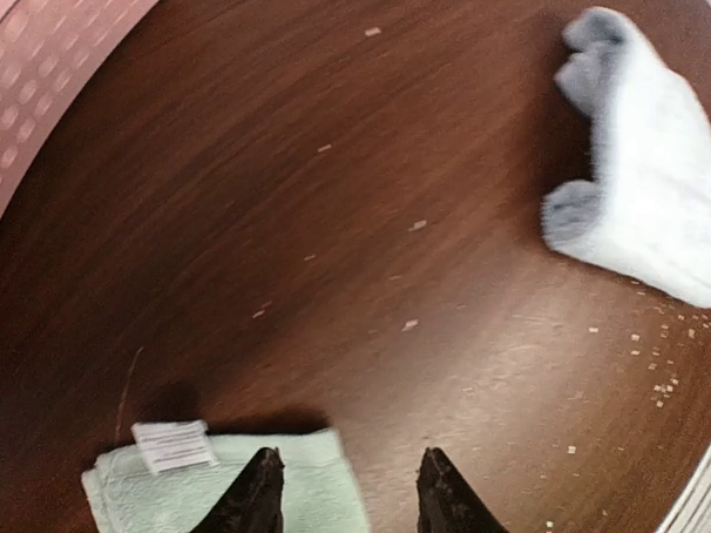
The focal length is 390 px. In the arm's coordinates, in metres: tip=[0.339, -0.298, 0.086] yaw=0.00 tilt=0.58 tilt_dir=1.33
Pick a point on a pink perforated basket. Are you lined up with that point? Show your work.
Pink perforated basket: at (39, 28)
Going straight down, the gripper lands at: (322, 403)
Error right in the picture ~ -0.127 m
Error up in the picture ~ 0.151 m
Picture right, in the arm's axes = (cos(yaw), sin(yaw)) = (cos(0.00), sin(0.00)) = (1.000, 0.000)
Picture up, in the arm's axes = (-sin(yaw), cos(yaw)) = (0.000, 1.000)
Move = error right * picture right + error up * picture up = -0.127 * (1.000, 0.000) + 0.151 * (0.000, 1.000) = (-0.127, 0.151) m
Goal = tip + move = (0.339, -0.298) + (-0.127, 0.151) = (0.212, -0.147) m
Distance to move = sqrt((-0.127)**2 + 0.151**2) = 0.197 m
Lined up (within 0.02 m)? 0.197 >= 0.02, so no
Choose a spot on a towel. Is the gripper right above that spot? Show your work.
Towel: at (636, 222)
Going straight down, the gripper lands at: (322, 403)
Error right in the picture ~ 0.155 m
Error up in the picture ~ 0.083 m
Picture right, in the arm's axes = (cos(yaw), sin(yaw)) = (cos(0.00), sin(0.00)) = (1.000, 0.000)
Picture up, in the arm's axes = (-sin(yaw), cos(yaw)) = (0.000, 1.000)
Move = error right * picture right + error up * picture up = 0.155 * (1.000, 0.000) + 0.083 * (0.000, 1.000) = (0.155, 0.083) m
Goal = tip + move = (0.339, -0.298) + (0.155, 0.083) = (0.494, -0.215) m
Distance to move = sqrt(0.155**2 + 0.083**2) = 0.176 m
Lined up (within 0.02 m)? 0.176 >= 0.02, so no
